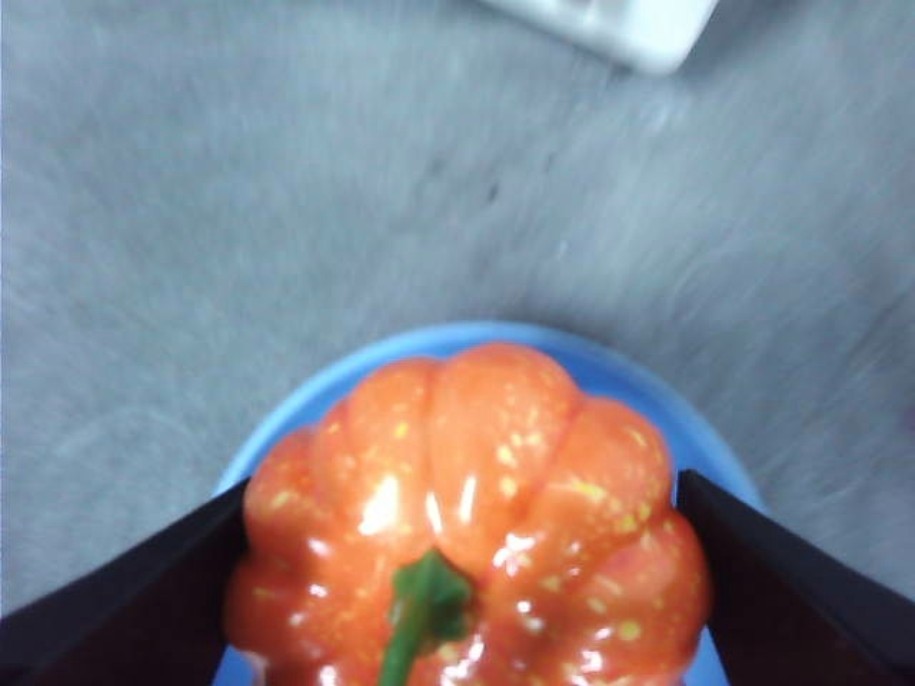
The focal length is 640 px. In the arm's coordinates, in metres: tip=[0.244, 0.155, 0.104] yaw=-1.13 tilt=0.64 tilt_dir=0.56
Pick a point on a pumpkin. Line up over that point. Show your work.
Pumpkin: at (472, 488)
Where the gripper would land: (474, 495)
Offset right in the image ≈ 0.002 m
Offset up in the image ≈ 0.000 m
Image right, in the arm's axes = (cos(yaw), sin(yaw)) = (cos(-1.13), sin(-1.13)) = (0.427, -0.904)
Image up, in the arm's axes = (-sin(yaw), cos(yaw)) = (0.904, 0.427)
Move = offset right × image right + offset up × image up = 0.002 × (0.427, -0.904) + 0.000 × (0.904, 0.427) = (0.001, -0.002) m
Target = tip + move = (0.244, 0.155) + (0.001, -0.002) = (0.245, 0.153) m
Length of the move = √(0.001² + (-0.002)²) = 0.002 m
Lined up before the move (within 0.02 m)? 0.002 < 0.02, so yes
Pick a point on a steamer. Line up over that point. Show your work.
Steamer: at (615, 29)
Where the gripper would land: (474, 495)
Offset right in the image ≈ 0.040 m
Offset up in the image ≈ 0.143 m
Image right, in the arm's axes = (cos(yaw), sin(yaw)) = (cos(-1.13), sin(-1.13)) = (0.427, -0.904)
Image up, in the arm's axes = (-sin(yaw), cos(yaw)) = (0.904, 0.427)
Move = offset right × image right + offset up × image up = 0.040 × (0.427, -0.904) + 0.143 × (0.904, 0.427) = (0.146, 0.025) m
Target = tip + move = (0.244, 0.155) + (0.146, 0.025) = (0.390, 0.180) m
Length of the move = √(0.146² + 0.025²) = 0.148 m
Lined up before the move (within 0.02 m)? 0.148 ≥ 0.02, so no
